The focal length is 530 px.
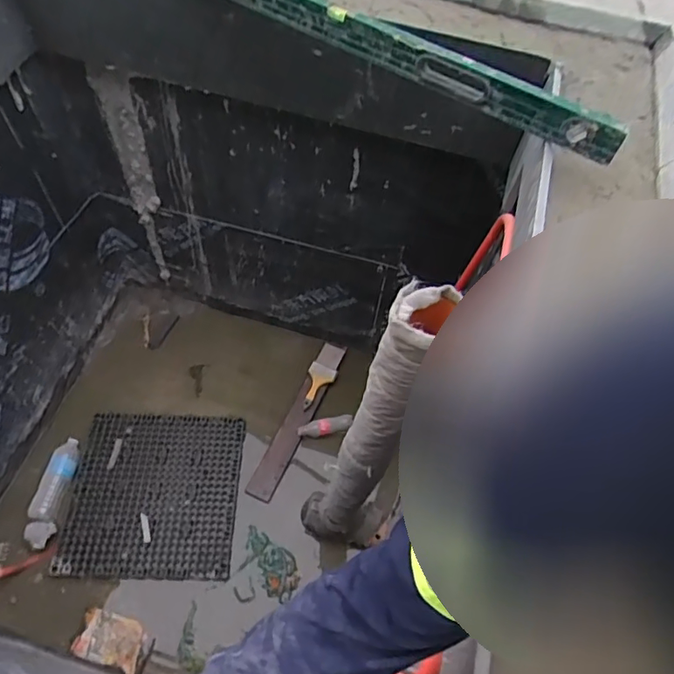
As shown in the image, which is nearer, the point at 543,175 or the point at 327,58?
the point at 543,175

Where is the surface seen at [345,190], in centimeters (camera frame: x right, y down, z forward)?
(2.2, -38.4, 139.3)

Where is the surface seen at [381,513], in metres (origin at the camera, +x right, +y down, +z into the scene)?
(0.135, 0.541, 1.624)

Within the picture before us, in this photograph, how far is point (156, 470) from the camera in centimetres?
167.5

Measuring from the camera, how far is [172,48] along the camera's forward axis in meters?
1.148

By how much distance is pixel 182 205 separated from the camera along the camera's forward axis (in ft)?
5.229

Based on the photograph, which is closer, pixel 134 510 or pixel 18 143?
pixel 18 143

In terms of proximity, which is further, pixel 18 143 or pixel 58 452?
pixel 58 452

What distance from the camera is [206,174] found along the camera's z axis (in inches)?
57.39

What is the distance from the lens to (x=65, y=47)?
125.7 centimetres

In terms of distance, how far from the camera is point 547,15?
1.098 metres

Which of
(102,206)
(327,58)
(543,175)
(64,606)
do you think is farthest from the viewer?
(102,206)

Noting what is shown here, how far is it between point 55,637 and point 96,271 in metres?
1.110

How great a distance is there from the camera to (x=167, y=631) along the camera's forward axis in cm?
144.7

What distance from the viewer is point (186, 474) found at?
5.499ft

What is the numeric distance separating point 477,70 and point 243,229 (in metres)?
0.946

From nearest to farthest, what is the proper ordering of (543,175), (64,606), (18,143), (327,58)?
(543,175) < (327,58) < (18,143) < (64,606)

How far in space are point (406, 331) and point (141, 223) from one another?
1.368 m

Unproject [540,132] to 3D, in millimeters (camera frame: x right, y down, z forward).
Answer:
(321, -322, 836)

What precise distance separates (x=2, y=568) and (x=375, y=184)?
1.458 meters

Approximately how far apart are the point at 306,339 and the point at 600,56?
124.3 cm

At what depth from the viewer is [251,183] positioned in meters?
1.443

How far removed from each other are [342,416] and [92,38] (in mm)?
1245
